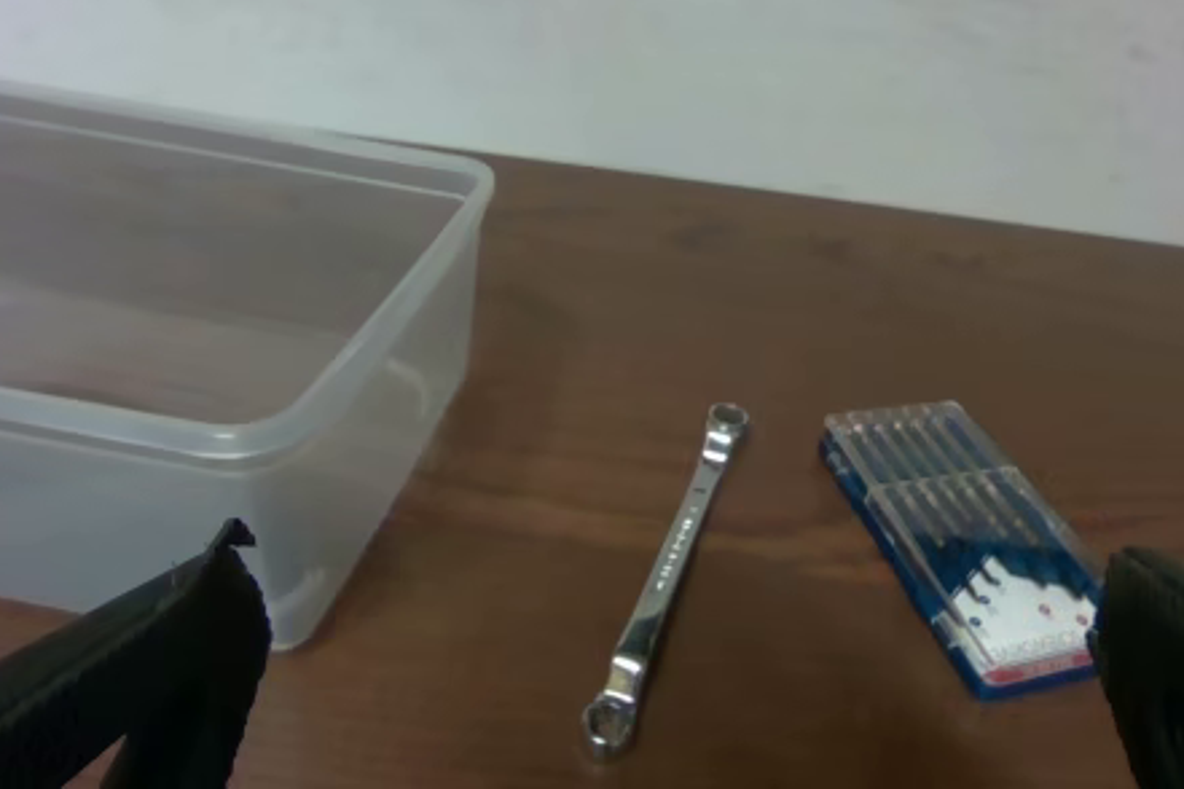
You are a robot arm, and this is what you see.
### Tell me the actual length of the blue bit case. Report lengths in cm.
13.4

### What's the distance from my viewpoint to the blue bit case (cm)?
33.2

### What's the z-distance of the silver wrench from the camera (cm)?
31.4

